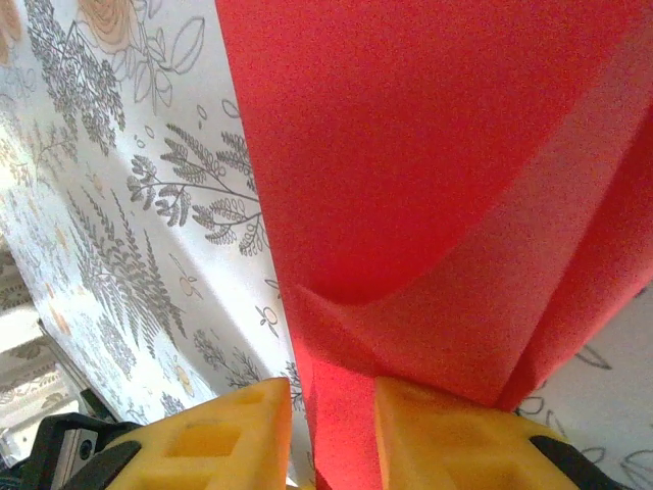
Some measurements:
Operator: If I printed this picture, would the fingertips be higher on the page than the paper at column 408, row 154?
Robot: no
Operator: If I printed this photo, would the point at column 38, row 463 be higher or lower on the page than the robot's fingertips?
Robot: lower
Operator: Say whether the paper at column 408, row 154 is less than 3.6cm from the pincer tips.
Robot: no
